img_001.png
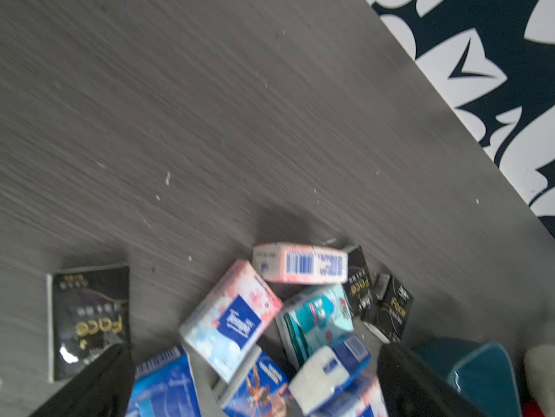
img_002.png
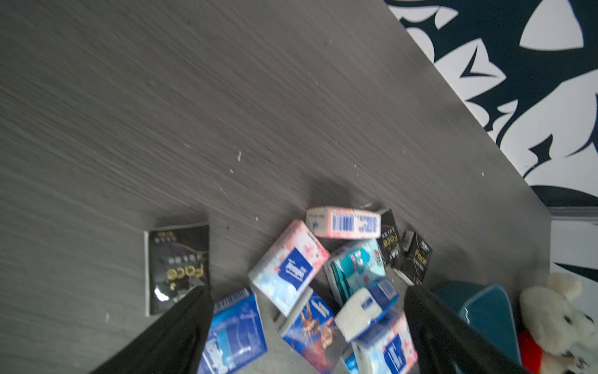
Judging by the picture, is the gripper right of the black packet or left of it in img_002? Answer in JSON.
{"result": "right"}
